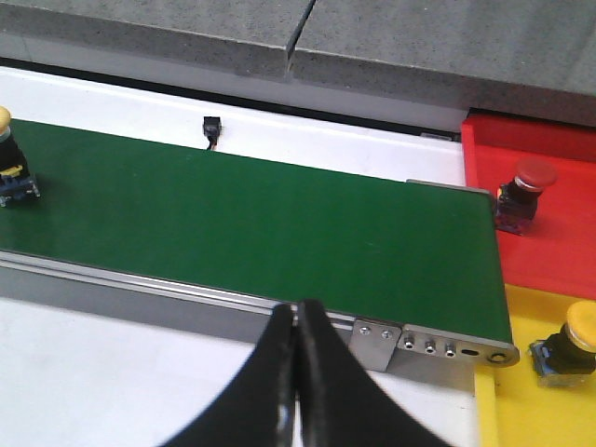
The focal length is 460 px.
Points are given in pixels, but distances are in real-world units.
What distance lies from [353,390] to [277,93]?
0.547 metres

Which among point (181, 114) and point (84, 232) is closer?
point (84, 232)

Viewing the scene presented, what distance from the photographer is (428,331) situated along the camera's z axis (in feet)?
1.037

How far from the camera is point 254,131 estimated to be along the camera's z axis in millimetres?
573

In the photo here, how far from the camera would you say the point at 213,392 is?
1.152 feet

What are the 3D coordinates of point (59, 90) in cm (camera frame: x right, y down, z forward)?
(-31.0, -16.0, 60.8)

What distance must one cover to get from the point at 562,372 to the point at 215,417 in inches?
14.26

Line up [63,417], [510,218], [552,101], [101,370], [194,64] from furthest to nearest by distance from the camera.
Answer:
[194,64] → [552,101] → [510,218] → [101,370] → [63,417]

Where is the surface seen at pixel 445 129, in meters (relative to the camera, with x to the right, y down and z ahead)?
(0.189, -0.104, 0.577)

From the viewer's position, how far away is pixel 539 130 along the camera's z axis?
545 mm

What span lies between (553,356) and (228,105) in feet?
1.499

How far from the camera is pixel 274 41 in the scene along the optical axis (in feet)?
1.751

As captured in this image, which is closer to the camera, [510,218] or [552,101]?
[510,218]

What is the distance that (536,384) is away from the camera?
1.206 ft

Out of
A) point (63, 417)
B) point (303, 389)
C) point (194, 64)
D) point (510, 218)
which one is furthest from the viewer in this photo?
point (194, 64)

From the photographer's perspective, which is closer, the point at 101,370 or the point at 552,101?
the point at 101,370

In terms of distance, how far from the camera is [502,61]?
53.2 centimetres

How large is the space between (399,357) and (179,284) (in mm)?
186

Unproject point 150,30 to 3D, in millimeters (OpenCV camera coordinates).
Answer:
(-170, -215, 545)

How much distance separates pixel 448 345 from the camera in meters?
0.319

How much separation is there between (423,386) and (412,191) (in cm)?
16.3

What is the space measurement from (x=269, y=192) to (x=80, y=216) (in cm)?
15.5

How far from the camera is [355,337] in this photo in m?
0.338
